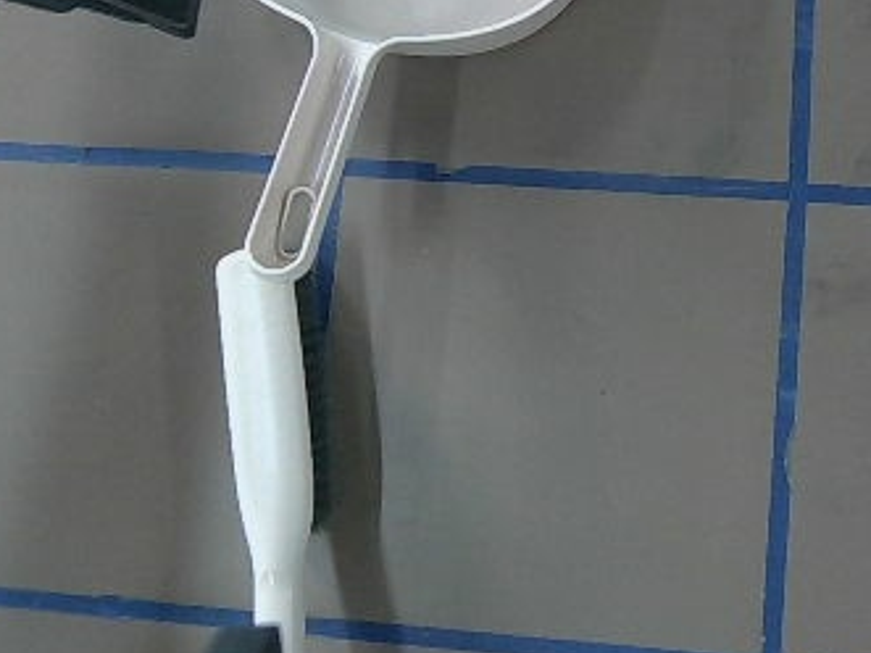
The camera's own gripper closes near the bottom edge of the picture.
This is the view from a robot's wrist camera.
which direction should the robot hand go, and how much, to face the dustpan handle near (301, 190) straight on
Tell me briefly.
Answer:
135 millimetres left and 18 millimetres up.
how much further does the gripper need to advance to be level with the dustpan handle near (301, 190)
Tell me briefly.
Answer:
Close to 420 millimetres.
